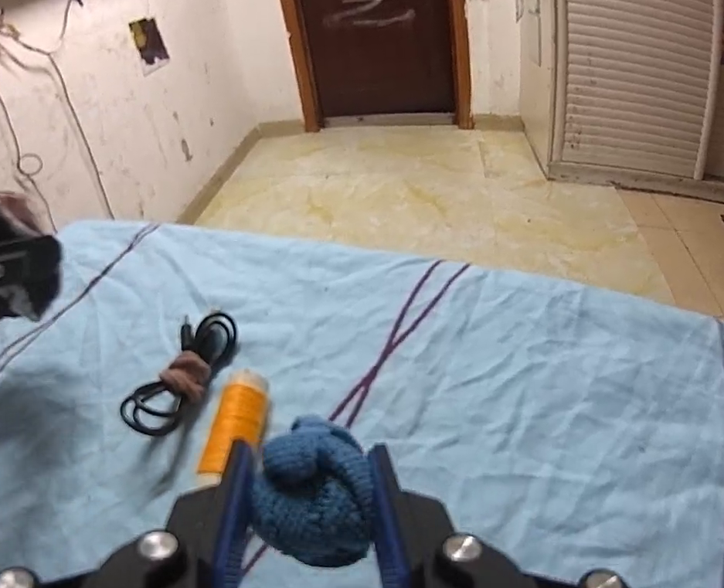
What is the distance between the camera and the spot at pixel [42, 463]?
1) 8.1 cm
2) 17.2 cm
2
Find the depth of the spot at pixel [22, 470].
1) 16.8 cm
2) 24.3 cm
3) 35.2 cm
1
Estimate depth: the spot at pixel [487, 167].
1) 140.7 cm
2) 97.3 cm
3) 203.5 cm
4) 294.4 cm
3
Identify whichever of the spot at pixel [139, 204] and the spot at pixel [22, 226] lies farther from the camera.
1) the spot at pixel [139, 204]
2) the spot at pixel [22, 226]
1
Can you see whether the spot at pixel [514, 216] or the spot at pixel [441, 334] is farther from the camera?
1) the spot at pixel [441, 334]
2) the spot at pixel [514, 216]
2
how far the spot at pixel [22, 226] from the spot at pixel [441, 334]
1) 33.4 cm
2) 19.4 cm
2
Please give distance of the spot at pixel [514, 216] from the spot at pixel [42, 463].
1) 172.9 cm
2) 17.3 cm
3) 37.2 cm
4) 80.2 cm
1
